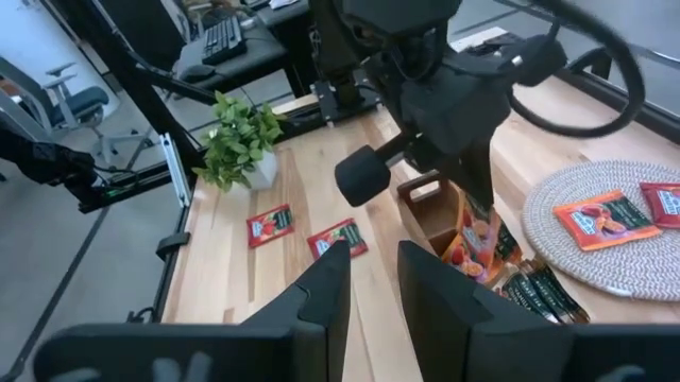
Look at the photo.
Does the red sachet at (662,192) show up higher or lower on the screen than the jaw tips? In the photo, the red sachet at (662,192) appears higher than the jaw tips.
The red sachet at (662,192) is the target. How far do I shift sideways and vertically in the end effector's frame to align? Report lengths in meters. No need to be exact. Move 0.34 m right and 0.08 m down.
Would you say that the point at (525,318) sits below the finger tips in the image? Yes.
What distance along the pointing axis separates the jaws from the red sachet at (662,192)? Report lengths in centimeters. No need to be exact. 26 cm along the approach axis.
